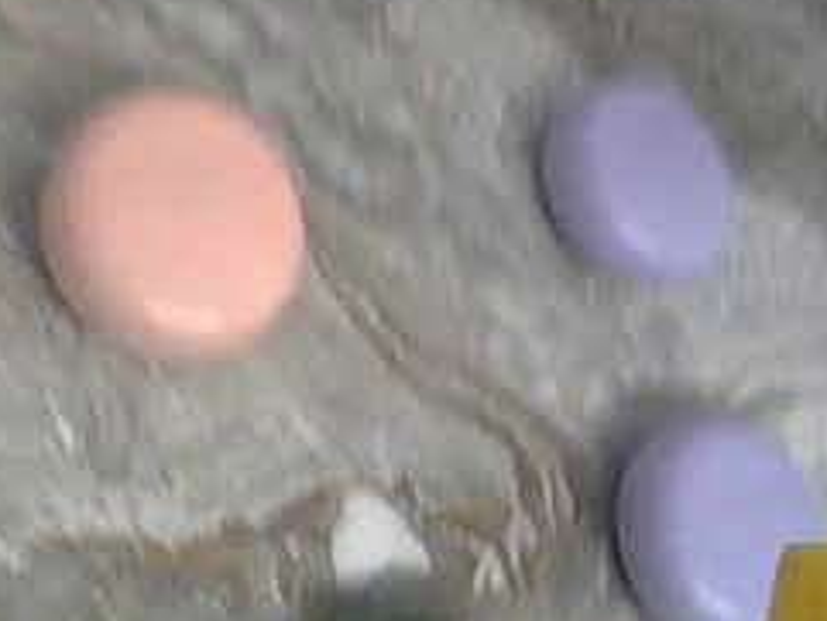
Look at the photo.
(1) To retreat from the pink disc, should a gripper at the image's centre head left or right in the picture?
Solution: right
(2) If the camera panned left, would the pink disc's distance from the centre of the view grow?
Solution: no
